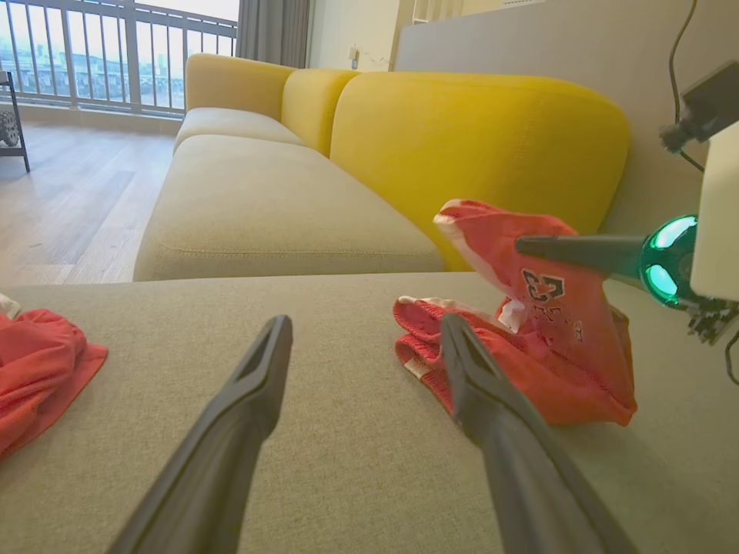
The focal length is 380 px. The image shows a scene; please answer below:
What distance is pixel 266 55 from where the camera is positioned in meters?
3.30

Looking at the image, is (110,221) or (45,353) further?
(110,221)

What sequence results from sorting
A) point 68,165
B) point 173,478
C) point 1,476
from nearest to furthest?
point 173,478 < point 1,476 < point 68,165

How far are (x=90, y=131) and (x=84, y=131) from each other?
46 millimetres

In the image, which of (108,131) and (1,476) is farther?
(108,131)

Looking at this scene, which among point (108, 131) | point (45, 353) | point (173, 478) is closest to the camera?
point (173, 478)

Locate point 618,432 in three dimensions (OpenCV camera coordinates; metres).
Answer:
(0.207, 0.129, 0.303)

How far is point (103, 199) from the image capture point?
5.463 feet

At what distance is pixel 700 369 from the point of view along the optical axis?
423 mm

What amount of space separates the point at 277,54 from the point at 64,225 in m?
2.64

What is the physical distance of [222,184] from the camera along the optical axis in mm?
835

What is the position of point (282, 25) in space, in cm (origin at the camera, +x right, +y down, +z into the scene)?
(-73.5, -215.0, 323.8)

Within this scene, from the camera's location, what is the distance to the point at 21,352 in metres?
0.22

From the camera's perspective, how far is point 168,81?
3.36m

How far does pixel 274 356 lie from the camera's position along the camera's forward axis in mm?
86

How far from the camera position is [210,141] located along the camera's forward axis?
1.34 metres

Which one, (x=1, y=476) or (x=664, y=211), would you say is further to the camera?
(x=664, y=211)

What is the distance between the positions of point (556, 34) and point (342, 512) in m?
1.17

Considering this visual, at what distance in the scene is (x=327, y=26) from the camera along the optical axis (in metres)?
2.73

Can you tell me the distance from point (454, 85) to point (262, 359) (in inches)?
37.41

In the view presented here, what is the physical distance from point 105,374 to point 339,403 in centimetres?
17.3

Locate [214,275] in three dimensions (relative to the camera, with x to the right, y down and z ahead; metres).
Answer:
(-0.247, -0.002, 0.596)

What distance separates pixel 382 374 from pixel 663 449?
0.24m
